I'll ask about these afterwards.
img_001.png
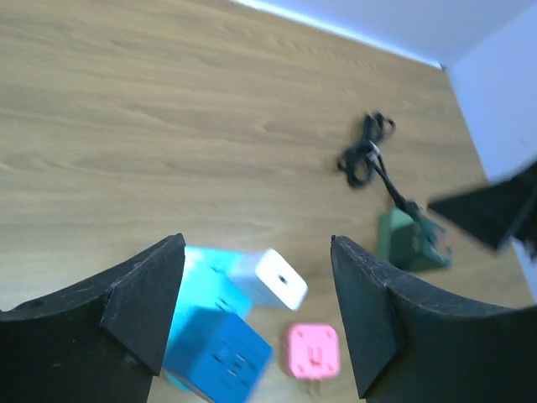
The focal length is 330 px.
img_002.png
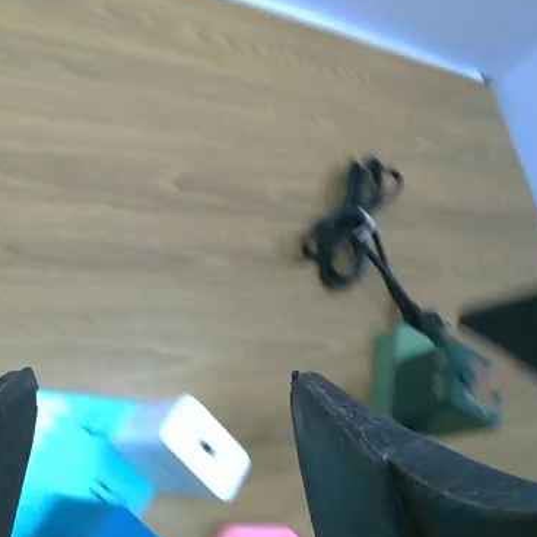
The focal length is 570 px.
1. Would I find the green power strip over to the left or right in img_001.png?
Right
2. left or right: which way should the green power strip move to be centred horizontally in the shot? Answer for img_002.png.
Left
